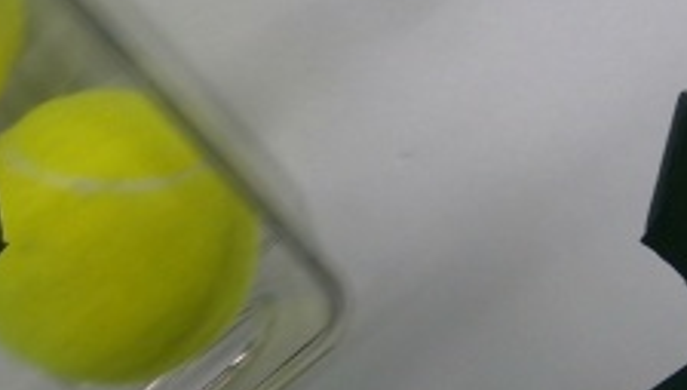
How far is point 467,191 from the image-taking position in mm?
200

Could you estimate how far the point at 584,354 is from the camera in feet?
0.715

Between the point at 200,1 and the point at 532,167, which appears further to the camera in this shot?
the point at 532,167

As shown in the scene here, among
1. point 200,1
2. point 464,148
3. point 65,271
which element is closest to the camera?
point 65,271

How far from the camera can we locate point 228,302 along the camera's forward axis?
159mm

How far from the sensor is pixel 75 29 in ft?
0.563

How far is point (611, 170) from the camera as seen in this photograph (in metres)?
0.204

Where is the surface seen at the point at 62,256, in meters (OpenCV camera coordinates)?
(-0.058, 0.013, 0.133)

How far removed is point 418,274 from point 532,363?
0.048 meters

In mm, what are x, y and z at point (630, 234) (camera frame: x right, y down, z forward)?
(87, 12, 210)

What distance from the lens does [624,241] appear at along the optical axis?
0.690ft

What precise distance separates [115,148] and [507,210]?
0.118 m

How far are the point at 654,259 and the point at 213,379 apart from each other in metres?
0.140

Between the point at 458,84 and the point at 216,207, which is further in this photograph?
the point at 458,84

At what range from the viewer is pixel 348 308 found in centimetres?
20.4

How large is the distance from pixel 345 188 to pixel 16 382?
11.4cm

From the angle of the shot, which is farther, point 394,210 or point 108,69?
point 394,210

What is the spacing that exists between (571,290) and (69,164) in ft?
0.502

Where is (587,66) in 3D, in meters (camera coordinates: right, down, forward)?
(0.070, -0.037, 0.195)

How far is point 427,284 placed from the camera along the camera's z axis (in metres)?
0.205

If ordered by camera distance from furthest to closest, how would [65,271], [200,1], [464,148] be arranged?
1. [464,148]
2. [200,1]
3. [65,271]

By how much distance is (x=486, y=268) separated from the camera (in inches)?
8.12
